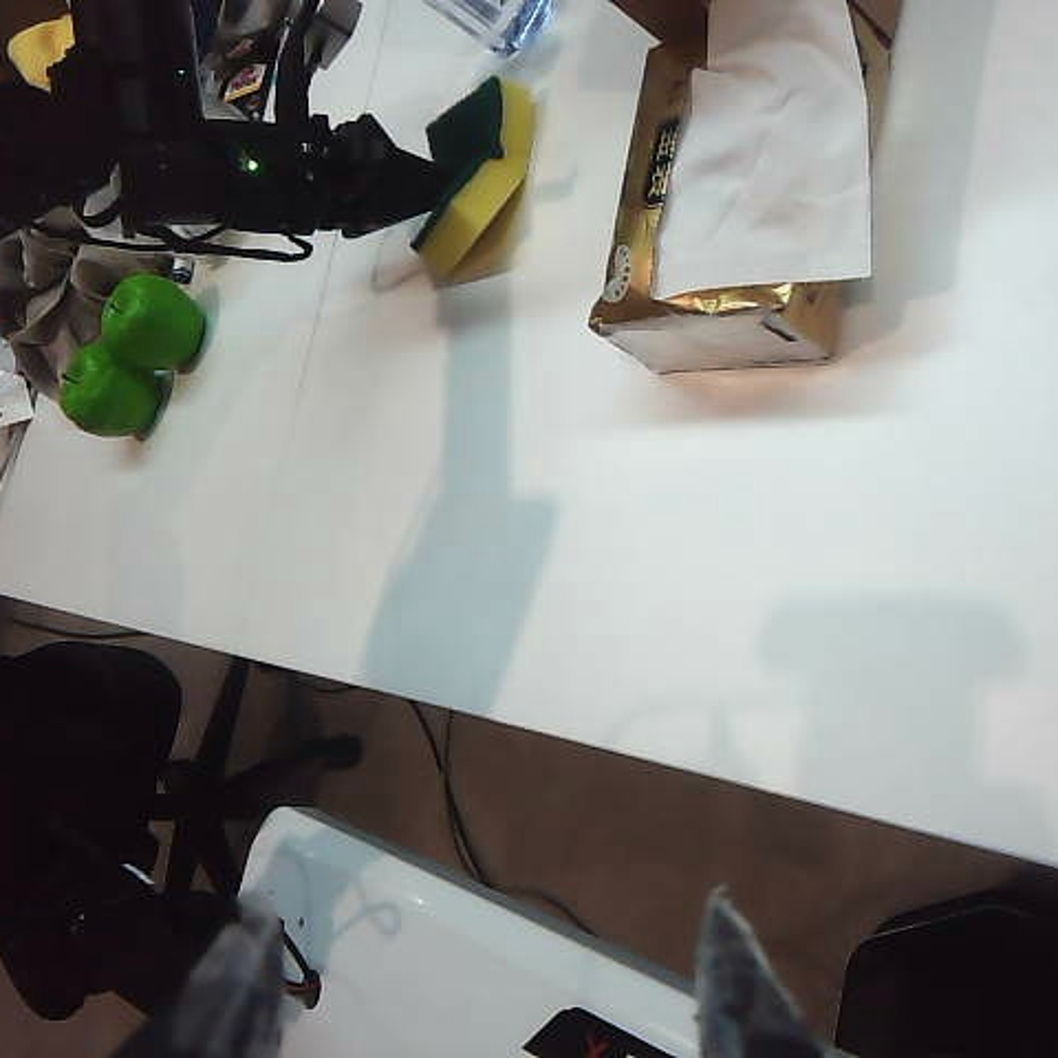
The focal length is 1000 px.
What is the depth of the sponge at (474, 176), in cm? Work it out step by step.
Actual span ≈ 10.5 cm
Opposite edges: (464, 257), (488, 81)
Apparent span = √((488 - 464)² + (257 - 81)²) = 178 px
Distance from the camera = focal length × actual span / apparent span = 1000 × 10.5 / 178 = 59.0 cm
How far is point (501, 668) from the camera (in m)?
0.514
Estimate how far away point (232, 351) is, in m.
0.838
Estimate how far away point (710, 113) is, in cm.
40.6
